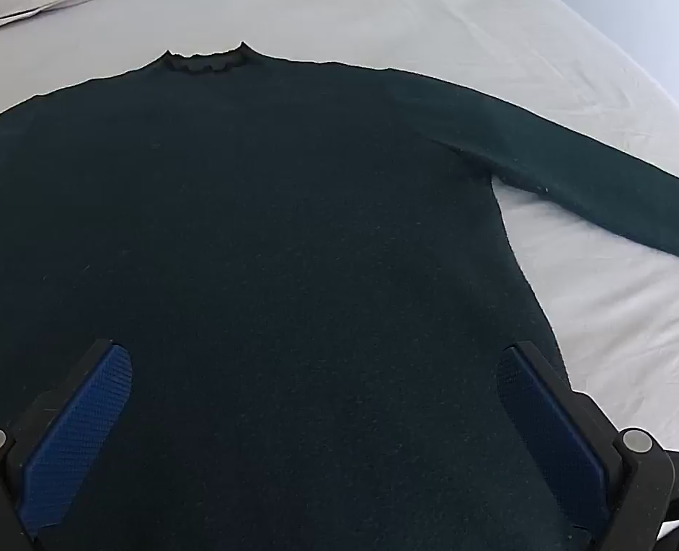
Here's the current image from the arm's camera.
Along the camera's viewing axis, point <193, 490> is 7.9 in out.
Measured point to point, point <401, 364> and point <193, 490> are 5.3 in apart.
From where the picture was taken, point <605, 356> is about 10.8 in away.
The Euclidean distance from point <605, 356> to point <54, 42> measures 30.7 in.
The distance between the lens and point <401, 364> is 10.1 in.
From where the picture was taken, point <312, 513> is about 7.9 in away.
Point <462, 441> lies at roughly 9.0 in from the camera.
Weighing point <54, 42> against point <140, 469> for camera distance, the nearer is point <140, 469>.
